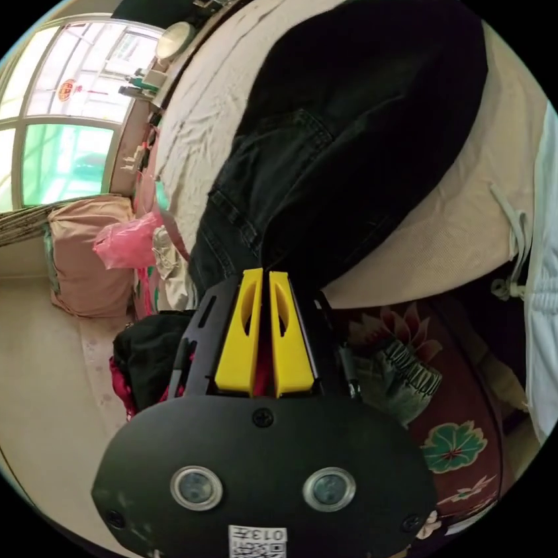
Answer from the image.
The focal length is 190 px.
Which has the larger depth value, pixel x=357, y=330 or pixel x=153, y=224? The farther one is pixel x=153, y=224.
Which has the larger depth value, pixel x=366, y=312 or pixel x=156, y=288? The farther one is pixel x=156, y=288.
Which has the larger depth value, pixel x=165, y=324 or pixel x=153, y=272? The farther one is pixel x=153, y=272.
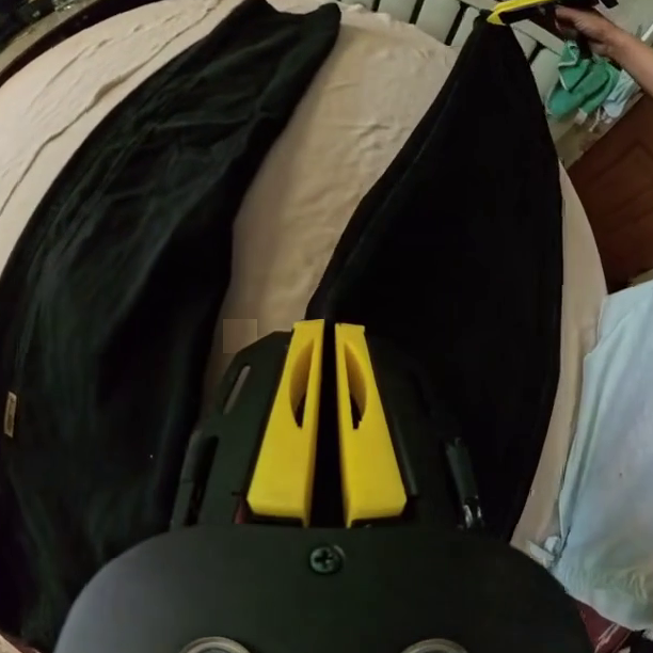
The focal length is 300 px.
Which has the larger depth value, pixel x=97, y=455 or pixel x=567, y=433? The farther one is pixel x=567, y=433.
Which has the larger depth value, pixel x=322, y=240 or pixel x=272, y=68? The farther one is pixel x=272, y=68.
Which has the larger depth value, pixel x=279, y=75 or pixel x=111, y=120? The farther one is pixel x=279, y=75.
